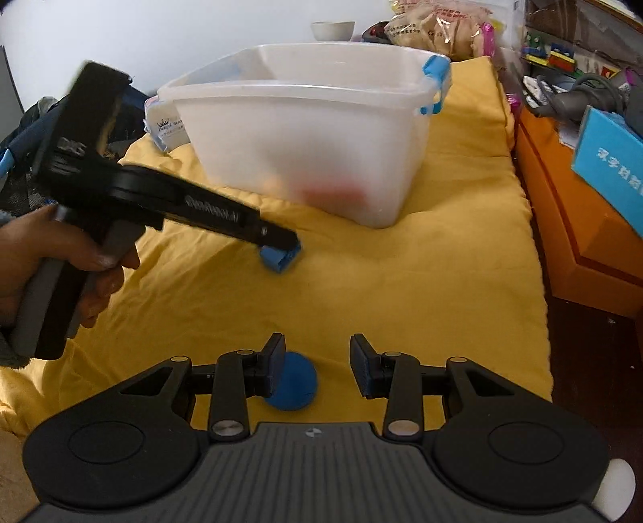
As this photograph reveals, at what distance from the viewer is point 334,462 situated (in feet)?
0.152

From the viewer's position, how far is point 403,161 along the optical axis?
0.221 metres

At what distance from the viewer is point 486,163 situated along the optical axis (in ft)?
1.047

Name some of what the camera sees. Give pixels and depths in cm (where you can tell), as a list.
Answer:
- bin (302, 141): 23.2 cm
- blue carton (611, 161)

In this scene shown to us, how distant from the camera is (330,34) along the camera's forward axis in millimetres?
494

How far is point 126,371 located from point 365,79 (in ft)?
1.269

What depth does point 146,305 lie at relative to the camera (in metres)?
0.236

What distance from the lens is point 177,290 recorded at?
9.62 inches

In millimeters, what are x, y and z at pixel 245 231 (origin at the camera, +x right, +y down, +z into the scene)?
(-42, -23, 167)

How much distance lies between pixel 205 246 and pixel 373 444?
25.6 centimetres

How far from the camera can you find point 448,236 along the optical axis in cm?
25.1

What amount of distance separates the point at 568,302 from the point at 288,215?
0.290 meters

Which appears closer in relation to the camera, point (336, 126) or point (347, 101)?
point (347, 101)

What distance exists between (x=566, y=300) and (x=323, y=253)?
0.784 ft

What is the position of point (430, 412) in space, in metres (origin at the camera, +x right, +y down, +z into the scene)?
(0.068, 0.087, 0.162)

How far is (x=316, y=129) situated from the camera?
0.215m

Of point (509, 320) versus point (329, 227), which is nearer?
point (509, 320)

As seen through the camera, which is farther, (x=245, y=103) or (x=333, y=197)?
(x=333, y=197)
